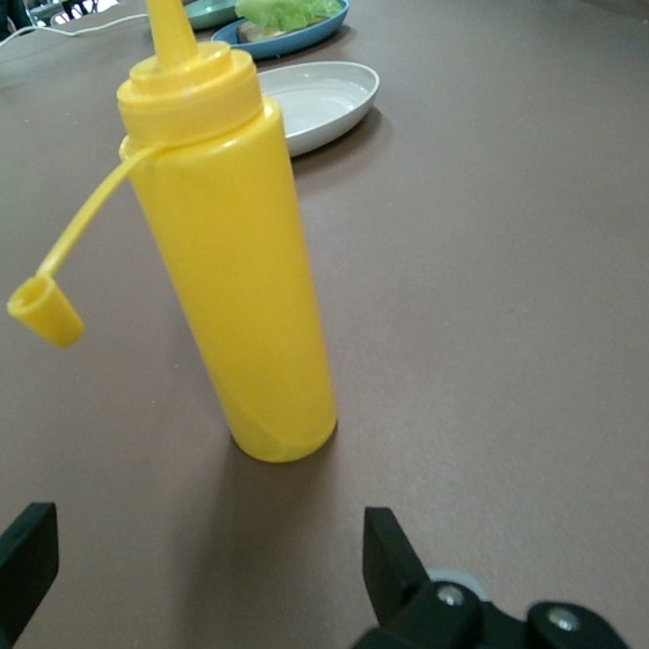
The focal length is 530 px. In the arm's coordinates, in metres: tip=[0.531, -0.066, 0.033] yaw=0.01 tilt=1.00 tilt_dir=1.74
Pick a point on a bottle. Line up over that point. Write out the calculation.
Bottle: at (217, 195)
Where the gripper would land: (215, 517)
Error right in the picture ≈ 0.025 m
Error up in the picture ≈ 0.042 m
Picture right, in the arm's axes = (cos(yaw), sin(yaw)) = (cos(0.01), sin(0.01)) = (1.000, 0.010)
Picture up, in the arm's axes = (-sin(yaw), cos(yaw)) = (-0.010, 1.000)
Move = error right * picture right + error up * picture up = 0.025 * (1.000, 0.010) + 0.042 * (-0.010, 1.000) = (0.025, 0.042) m
New position = tip + move = (0.531, -0.066) + (0.025, 0.042) = (0.556, -0.024) m
Distance to move = sqrt(0.025^2 + 0.042^2) = 0.049 m
Lined up before moving (within 0.02 m)? 0.049 >= 0.02, so no
